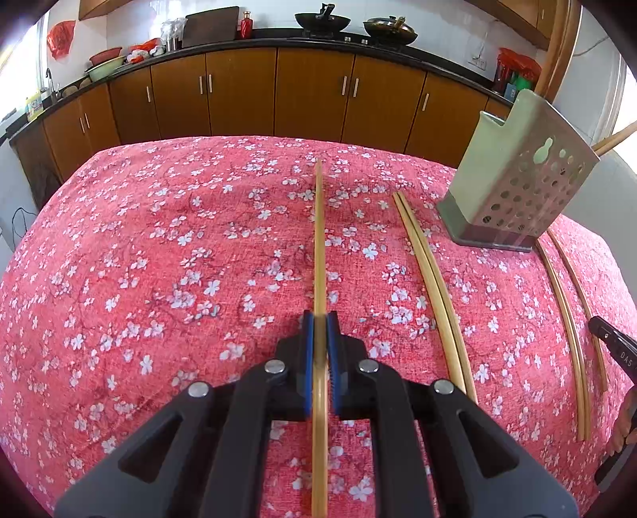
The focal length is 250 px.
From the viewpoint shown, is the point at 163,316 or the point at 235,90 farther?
the point at 235,90

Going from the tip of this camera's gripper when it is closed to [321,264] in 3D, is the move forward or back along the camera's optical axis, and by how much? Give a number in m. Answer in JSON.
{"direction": "forward", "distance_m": 0.021}

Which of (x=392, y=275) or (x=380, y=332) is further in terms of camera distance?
(x=392, y=275)

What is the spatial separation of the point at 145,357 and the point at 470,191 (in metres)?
0.253

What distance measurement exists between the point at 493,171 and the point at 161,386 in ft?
0.818

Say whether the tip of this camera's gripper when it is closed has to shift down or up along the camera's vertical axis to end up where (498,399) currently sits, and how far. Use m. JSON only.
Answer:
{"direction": "down", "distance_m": 0.053}

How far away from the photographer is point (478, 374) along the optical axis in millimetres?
115

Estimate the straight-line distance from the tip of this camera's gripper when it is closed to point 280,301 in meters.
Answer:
0.024

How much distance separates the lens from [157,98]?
38.42 inches

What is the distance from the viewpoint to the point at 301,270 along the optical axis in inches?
5.93

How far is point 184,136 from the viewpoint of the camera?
120.6 centimetres

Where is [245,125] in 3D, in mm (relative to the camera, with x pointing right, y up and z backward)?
(-404, 758, -1188)

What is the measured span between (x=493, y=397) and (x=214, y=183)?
269mm

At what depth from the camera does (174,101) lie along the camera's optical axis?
3.322 ft

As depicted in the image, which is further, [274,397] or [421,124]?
[421,124]

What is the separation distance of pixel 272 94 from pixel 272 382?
4.416ft

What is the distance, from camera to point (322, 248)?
0.533 ft

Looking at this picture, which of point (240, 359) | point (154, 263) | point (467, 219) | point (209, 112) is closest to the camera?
point (240, 359)

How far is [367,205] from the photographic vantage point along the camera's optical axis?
0.199 meters

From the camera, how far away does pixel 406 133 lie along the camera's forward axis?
46.82 inches

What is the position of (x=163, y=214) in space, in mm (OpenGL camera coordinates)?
(-124, 36, -167)

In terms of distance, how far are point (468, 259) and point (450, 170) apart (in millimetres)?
162

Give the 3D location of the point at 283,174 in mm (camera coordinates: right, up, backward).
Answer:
(-31, 79, -215)

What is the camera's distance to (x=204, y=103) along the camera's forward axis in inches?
41.36

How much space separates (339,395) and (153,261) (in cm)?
14.4

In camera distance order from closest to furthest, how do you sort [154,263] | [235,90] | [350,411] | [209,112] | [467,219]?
[350,411] < [154,263] < [467,219] < [235,90] < [209,112]

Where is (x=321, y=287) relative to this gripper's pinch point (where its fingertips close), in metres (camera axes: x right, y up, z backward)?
(0.003, 0.019, -0.010)
